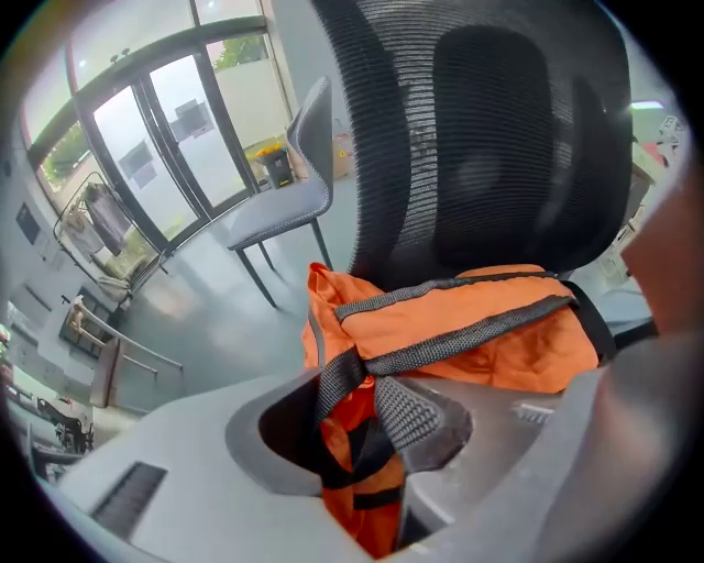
**Question:** Find the distance between point (x=349, y=223) and the camera. Give it in mm.
**Answer:** 1233

**Question:** How far is point (x=217, y=239) from me, looking through this camera? Give it in mm.
**Answer:** 1521

**Question:** Nearer to camera: point (x=285, y=287), or point (x=233, y=364)?
**Answer:** point (x=233, y=364)

**Question:** Depth of point (x=219, y=362) from the viewer? Give it in mm.
**Answer:** 669

**Question:** Need to know the nearer one: point (x=347, y=223) or point (x=262, y=276).
**Answer:** point (x=262, y=276)

**Question:** Not the pixel distance, the real one: how far is point (x=217, y=239) from point (x=262, y=276)? Give it in mm.
**Answer:** 1125

**Question:** Q: distance between point (x=349, y=223) and point (x=233, y=364)? Give it in mm.
**Answer:** 1164

